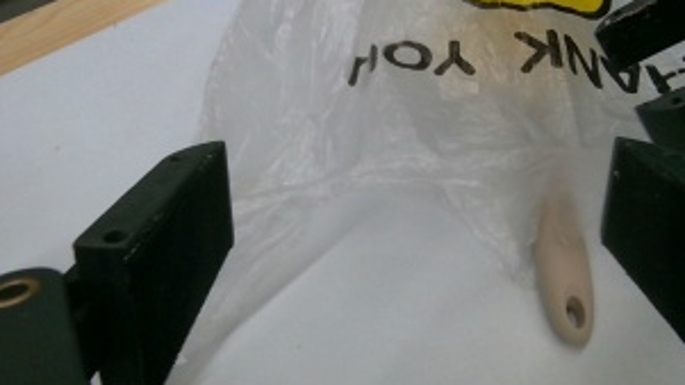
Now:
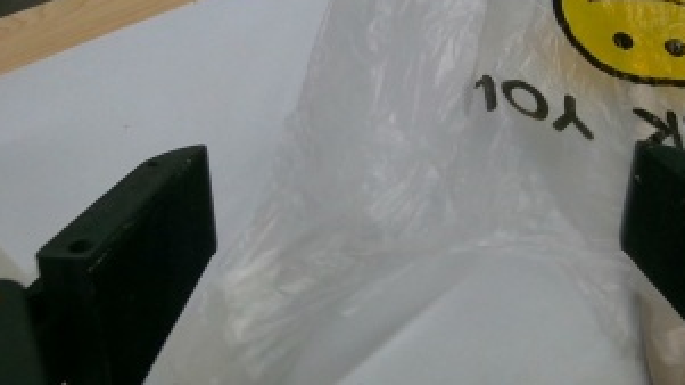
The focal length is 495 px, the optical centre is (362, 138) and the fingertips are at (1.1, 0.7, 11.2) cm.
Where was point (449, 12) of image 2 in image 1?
[334, 3]
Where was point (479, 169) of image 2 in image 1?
[370, 124]
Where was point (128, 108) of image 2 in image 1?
[58, 131]
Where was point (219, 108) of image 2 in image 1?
[146, 121]
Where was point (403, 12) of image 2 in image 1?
[300, 11]
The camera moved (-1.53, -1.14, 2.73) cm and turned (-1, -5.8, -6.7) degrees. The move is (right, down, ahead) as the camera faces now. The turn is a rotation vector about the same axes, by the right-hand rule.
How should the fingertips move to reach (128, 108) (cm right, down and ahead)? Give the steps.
Match in image 1: (58, 131)
Lens distortion: small
Without the rotation = (58, 131) rotated by (1, 5.8, 6.7) degrees = (126, 92)
Parallax in y = 92 - 108 = -16 px
Pixels from centre = 92 - 138 = -46 px
Depth = (focal length * move down - pixels from centre * move ahead) / parallax = (495 * (-1.14) - (-46) * 2.73) / (-16) = (-564.3 - (-125.58)) / (-16) = -438.72 / (-16) = 27.4 cm
Right of the camera = (x - centre x) * depth / focal length = (128 - 362) * 27.4 / 495 = -13.0 cm
Down from the camera = (y - centre y) * depth / focal length = (108 - 138) * 27.4 / 495 = -1.7 cm
From the fingertips = (right, down, depth) - fingertips = (-13.0, -1.7, 27.4) - (1.1, 0.7, 11.2) = (-14.1, -2.4, 16.2) cm
Between the fingers? no
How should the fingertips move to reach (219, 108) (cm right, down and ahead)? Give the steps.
Match in image 1: (146, 121)
Lens distortion: small
Without the rotation = (146, 121) rotated by (1, 5.8, 6.7) degrees = (207, 92)
Parallax in y = 92 - 108 = -16 px
Pixels from centre = 92 - 138 = -46 px
Depth = (focal length * move down - pixels from centre * move ahead) / parallax = (495 * (-1.14) - (-46) * 2.73) / (-16) = (-564.3 - (-125.58)) / (-16) = -438.72 / (-16) = 27.4 cm
Right of the camera = (x - centre x) * depth / focal length = (219 - 362) * 27.4 / 495 = -7.9 cm
Down from the camera = (y - centre y) * depth / focal length = (108 - 138) * 27.4 / 495 = -1.7 cm
From the fingertips = (right, down, depth) - fingertips = (-7.9, -1.7, 27.4) - (1.1, 0.7, 11.2) = (-9.0, -2.4, 16.2) cm
Between the fingers? no
